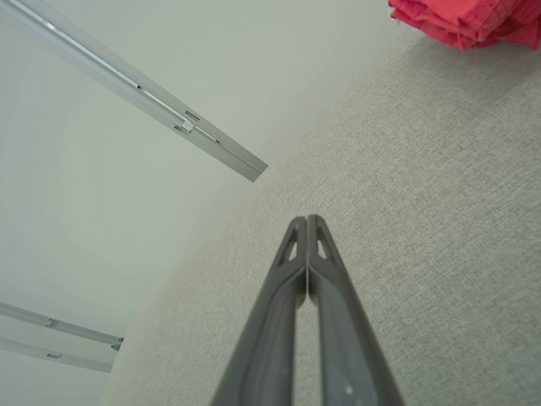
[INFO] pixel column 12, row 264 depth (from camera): 37.5 inches
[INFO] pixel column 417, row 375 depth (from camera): 5.3 inches
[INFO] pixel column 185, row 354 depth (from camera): 13.1 inches
